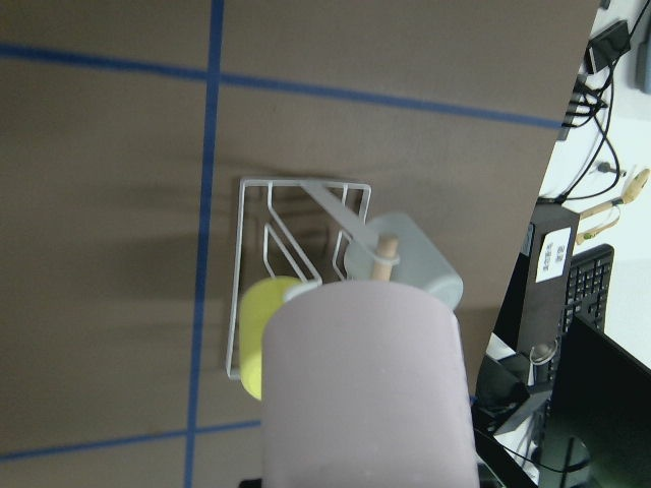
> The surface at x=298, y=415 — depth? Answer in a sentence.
I'd estimate 107 mm.
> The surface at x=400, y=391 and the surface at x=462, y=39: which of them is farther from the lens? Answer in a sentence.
It's the surface at x=462, y=39.
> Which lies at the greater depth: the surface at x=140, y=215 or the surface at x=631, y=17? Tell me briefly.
Probably the surface at x=631, y=17.
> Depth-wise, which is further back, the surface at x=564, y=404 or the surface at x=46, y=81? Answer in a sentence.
The surface at x=564, y=404 is more distant.
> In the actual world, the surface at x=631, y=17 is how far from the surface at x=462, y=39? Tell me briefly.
About 337 mm apart.
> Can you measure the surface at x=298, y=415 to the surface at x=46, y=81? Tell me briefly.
About 366 mm.
